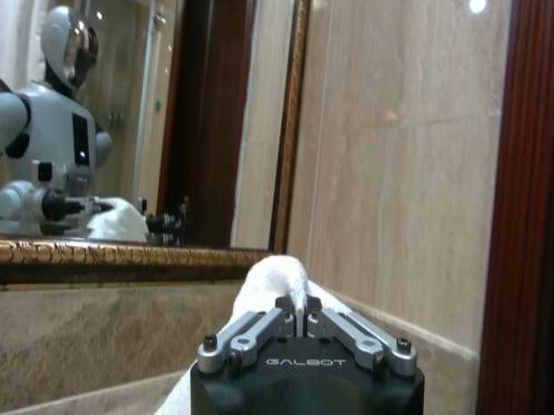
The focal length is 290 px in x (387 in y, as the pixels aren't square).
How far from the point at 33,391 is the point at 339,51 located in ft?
2.506

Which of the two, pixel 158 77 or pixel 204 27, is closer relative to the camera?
pixel 204 27

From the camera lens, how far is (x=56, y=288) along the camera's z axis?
414 mm

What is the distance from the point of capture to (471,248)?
467 mm

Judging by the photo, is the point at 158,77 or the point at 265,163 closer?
the point at 265,163

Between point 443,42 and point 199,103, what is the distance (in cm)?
115.8

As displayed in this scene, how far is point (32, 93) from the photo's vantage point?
3.068 feet

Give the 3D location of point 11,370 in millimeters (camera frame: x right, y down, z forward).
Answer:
(-350, 161, 387)

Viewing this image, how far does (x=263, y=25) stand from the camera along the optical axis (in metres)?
0.994

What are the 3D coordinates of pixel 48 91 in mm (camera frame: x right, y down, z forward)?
(-761, -290, 975)

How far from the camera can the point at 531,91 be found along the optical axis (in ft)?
1.368

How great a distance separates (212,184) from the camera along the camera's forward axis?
1.247 m

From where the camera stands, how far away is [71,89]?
1048 millimetres

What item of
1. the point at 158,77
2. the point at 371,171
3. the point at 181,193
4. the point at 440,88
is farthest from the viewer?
the point at 158,77

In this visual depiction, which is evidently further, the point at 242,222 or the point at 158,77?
the point at 158,77

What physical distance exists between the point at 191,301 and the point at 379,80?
1.709 feet

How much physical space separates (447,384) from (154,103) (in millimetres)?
1823

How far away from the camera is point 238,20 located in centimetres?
122.9

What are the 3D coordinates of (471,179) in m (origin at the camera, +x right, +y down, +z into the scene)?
(0.325, -0.036, 0.479)

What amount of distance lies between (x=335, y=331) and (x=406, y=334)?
430 millimetres

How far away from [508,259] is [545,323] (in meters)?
0.073

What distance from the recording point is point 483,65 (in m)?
0.486

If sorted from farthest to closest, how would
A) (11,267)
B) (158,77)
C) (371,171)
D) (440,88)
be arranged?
(158,77), (371,171), (440,88), (11,267)
